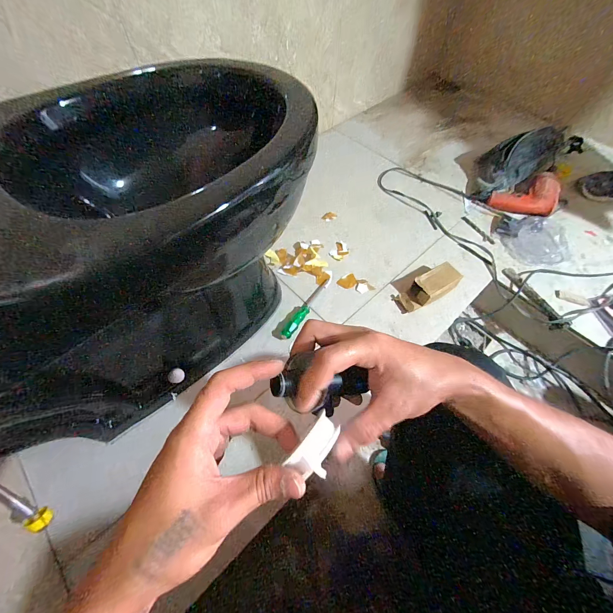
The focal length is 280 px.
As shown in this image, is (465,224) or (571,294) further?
(465,224)

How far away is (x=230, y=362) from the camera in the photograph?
59.4 cm

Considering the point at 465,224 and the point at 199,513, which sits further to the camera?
the point at 465,224

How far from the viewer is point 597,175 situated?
88.4 cm

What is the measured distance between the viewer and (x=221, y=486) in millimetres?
172

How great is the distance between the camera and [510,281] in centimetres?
70.0

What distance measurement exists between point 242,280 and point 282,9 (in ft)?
2.315

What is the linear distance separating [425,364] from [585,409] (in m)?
0.716

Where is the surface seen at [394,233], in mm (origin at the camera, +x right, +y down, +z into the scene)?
(245, -203, 789)

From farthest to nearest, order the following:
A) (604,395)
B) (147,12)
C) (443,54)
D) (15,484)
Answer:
(443,54), (604,395), (147,12), (15,484)

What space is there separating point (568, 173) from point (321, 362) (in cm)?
119.3

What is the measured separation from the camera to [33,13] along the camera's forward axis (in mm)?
455

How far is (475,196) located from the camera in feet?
2.835

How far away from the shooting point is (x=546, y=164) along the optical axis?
866 millimetres

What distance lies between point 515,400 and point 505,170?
2.828 feet

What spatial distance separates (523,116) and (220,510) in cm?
144.1

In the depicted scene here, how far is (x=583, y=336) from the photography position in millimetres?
627

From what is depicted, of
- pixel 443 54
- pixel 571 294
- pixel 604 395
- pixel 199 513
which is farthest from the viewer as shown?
pixel 443 54

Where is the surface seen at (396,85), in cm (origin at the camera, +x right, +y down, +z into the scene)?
(37.7, -92.3, 118.6)

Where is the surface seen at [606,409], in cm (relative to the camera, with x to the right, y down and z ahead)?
(65.2, 22.4, 61.5)

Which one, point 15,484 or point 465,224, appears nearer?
point 15,484

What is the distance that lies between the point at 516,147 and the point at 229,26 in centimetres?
82.8

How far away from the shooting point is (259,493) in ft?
0.582
